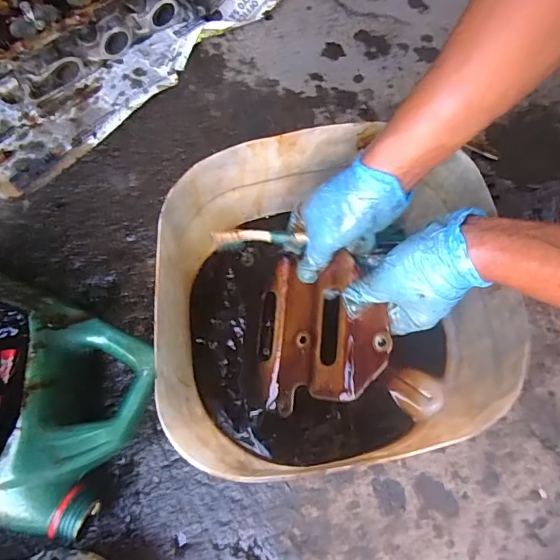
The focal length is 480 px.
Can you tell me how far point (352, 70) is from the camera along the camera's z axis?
675 millimetres

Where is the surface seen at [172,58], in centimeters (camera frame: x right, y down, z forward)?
(-15.8, -32.7, 66.3)

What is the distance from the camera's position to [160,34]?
0.679 meters

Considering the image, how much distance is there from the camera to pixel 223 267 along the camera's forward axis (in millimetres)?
544

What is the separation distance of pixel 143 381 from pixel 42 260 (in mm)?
238

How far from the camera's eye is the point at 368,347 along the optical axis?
1.438ft

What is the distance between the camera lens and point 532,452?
51.3 cm

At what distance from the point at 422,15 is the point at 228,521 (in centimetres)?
73.9

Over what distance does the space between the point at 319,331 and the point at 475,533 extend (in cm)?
24.0

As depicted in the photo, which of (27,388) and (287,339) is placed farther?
(287,339)

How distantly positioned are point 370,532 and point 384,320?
21.1cm

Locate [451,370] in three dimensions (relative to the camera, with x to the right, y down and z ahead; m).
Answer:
(0.174, 0.089, 0.512)

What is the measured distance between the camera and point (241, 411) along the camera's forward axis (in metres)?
0.491

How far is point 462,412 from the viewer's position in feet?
1.484

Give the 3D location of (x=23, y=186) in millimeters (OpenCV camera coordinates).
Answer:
(-339, -124, 600)

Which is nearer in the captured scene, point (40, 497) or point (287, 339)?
point (40, 497)

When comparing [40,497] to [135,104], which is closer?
[40,497]

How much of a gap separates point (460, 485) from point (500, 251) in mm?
268

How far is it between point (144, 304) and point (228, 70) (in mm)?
359

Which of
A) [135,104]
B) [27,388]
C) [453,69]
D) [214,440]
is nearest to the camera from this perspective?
[453,69]

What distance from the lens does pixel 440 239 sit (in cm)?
36.8

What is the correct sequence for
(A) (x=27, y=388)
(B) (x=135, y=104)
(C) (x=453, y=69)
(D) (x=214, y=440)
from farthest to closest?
(B) (x=135, y=104)
(D) (x=214, y=440)
(A) (x=27, y=388)
(C) (x=453, y=69)

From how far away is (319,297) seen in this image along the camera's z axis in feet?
1.530
